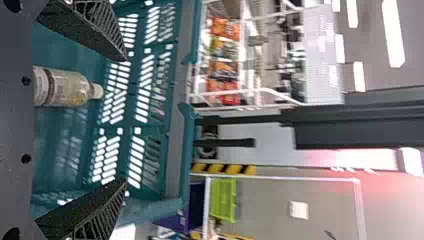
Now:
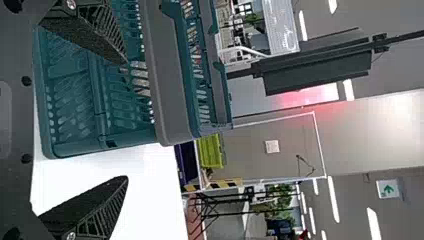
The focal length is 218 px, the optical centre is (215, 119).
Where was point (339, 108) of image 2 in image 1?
[396, 181]
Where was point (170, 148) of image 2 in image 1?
hidden
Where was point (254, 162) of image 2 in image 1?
[274, 224]
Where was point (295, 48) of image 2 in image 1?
[339, 99]
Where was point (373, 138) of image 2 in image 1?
out of view
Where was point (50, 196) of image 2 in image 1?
out of view
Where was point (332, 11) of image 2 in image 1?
[397, 65]
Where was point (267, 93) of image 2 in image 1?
[297, 146]
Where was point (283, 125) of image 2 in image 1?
[316, 187]
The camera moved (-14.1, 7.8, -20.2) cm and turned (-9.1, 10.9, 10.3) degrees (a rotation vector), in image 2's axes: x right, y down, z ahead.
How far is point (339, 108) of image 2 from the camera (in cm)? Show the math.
In image 1: (396, 181)
Lens distortion: small
Without the rotation = (396, 181) rotated by (9.1, -10.9, -10.3) degrees = (336, 115)
Disparity in y = 115 - 108 = 7 px, too small to triangulate
Estimated depth ≈ 208.3 cm
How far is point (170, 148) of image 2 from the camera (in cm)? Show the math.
In image 1: hidden, so can't triangulate
Estimated depth ≈ 76.1 cm
